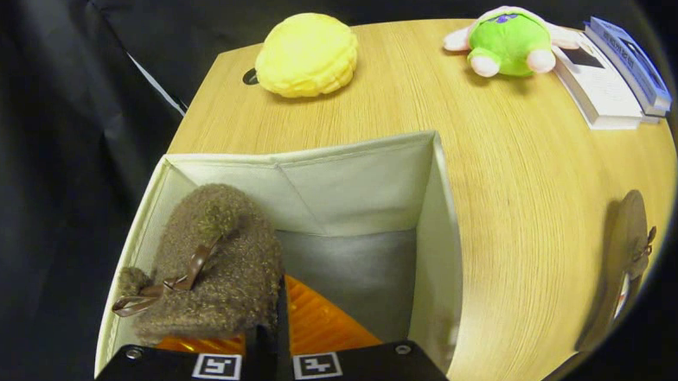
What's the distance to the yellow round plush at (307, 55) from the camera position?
The yellow round plush at (307, 55) sits about 33.7 centimeters away.
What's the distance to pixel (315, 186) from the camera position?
Pixel (315, 186) sits about 18.7 centimeters away.
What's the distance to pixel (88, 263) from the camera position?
Pixel (88, 263) sits about 53.8 centimeters away.
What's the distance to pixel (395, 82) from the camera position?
Pixel (395, 82) sits about 39.8 centimeters away.
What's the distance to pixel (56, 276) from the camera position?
Pixel (56, 276) sits about 43.0 centimeters away.
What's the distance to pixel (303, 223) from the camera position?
Pixel (303, 223) sits about 24.8 centimeters away.
